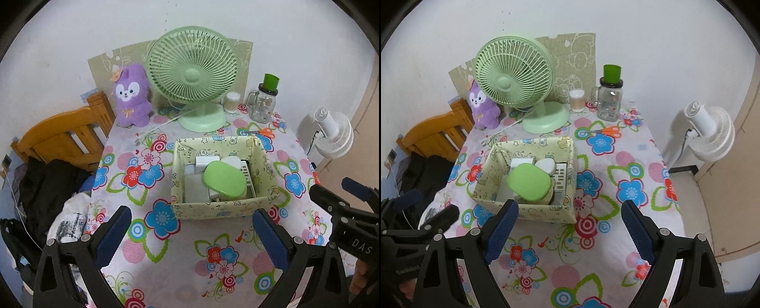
Question: Camera distance of the cotton-swab jar at pixel (232, 102)? No need to be exact. Tell me briefly.
Answer: Somewhere near 0.48m.

Question: What's the distance to the green desk fan at pixel (193, 78) from the camera position? No need to be exact. Tell me briefly.
Answer: 0.27m, roughly.

Question: Which is farther out, the purple plush toy at pixel (133, 95) or the white block at pixel (207, 161)? Tell me briefly.
Answer: My answer is the purple plush toy.

